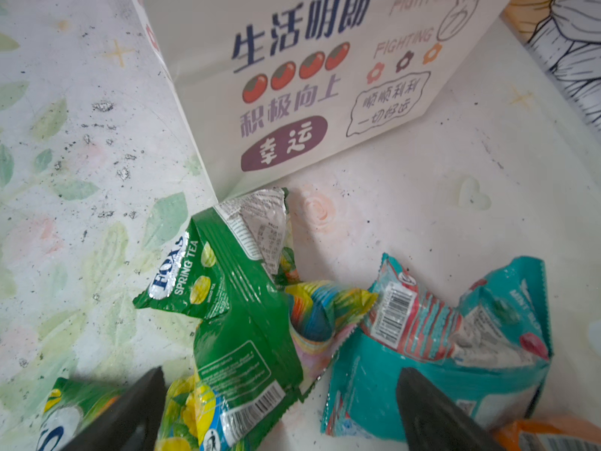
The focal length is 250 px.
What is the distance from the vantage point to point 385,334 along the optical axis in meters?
0.161

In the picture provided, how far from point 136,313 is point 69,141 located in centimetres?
15.9

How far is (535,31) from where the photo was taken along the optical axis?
1.158 feet

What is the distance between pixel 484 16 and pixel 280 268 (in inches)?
8.49

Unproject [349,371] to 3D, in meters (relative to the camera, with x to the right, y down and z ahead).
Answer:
(0.033, 0.095, 0.173)

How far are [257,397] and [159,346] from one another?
103mm

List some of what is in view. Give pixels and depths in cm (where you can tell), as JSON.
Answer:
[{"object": "green packet", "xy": [224, 292]}, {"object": "teal packet", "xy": [434, 351], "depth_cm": 14.6}]

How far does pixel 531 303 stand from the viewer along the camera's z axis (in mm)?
173

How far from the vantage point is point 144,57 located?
251 millimetres

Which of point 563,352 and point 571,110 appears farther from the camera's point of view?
point 571,110

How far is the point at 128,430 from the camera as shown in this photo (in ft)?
0.213

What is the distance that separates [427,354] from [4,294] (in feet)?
0.985

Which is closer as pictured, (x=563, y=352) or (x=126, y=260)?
(x=126, y=260)

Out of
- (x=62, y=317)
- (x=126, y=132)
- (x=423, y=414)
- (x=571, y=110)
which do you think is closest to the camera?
(x=423, y=414)

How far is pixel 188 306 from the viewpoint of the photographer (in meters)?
0.155

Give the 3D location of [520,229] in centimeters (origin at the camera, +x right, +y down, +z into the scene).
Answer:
(20.8, 0.4, 25.7)

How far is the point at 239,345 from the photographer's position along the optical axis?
12.2 centimetres

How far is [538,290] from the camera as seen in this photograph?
17.2 centimetres
